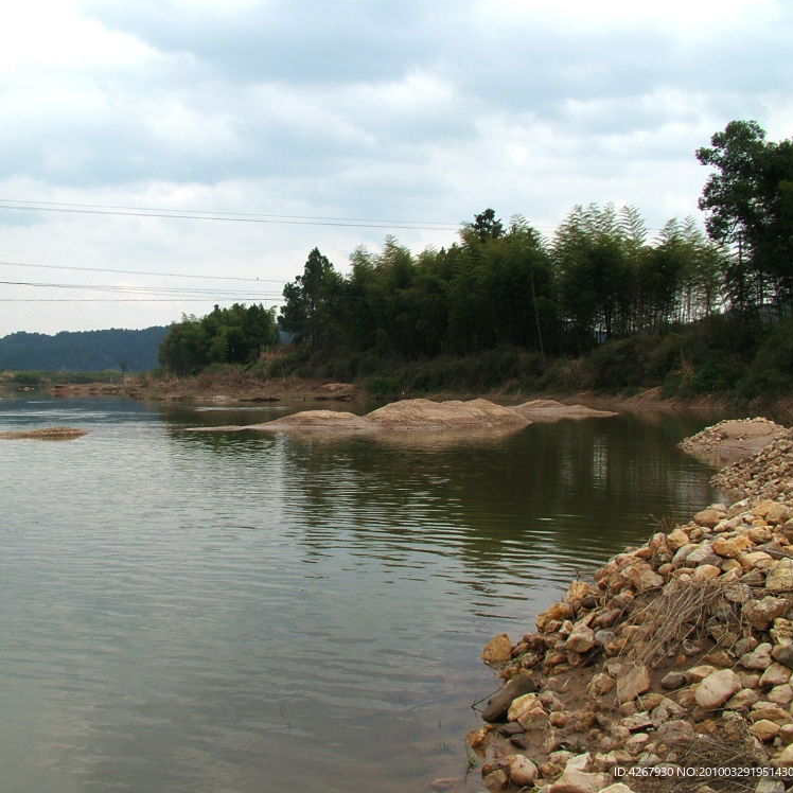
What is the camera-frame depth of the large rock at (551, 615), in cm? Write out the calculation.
Opposite edges: (536, 625), (571, 606)
Actual span across the view ≈ 30.1 cm
Span in the image = √((571 - 536)² + (625 - 606)²) = 40 px
Focal length ≈ 800 px
Distance from the camera = focal length · actual span / span in the image = 800 · 30.1 / 40 = 602.0 cm
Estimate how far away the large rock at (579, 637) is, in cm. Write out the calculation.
Opposite edges: (564, 645), (595, 645)
Actual span across the view ≈ 20.8 cm
Span in the image = 595 - 564 = 31 px
Distance from the camera = focal length · actual span / span in the image = 800 · 20.8 / 31 = 536.8 cm
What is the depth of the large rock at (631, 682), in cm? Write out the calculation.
Opposite edges: (633, 664), (633, 700)
Actual span across the view ≈ 20.3 cm
Span in the image = 700 - 664 = 36 px
Distance from the camera = focal length · actual span / span in the image = 800 · 20.3 / 36 = 451.1 cm
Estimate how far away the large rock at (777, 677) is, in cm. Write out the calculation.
Opposite edges: (760, 677), (790, 677)
Actual span across the view ≈ 15.2 cm
Span in the image = 790 - 760 = 30 px
Distance from the camera = focal length · actual span / span in the image = 800 · 15.2 / 30 = 405.3 cm
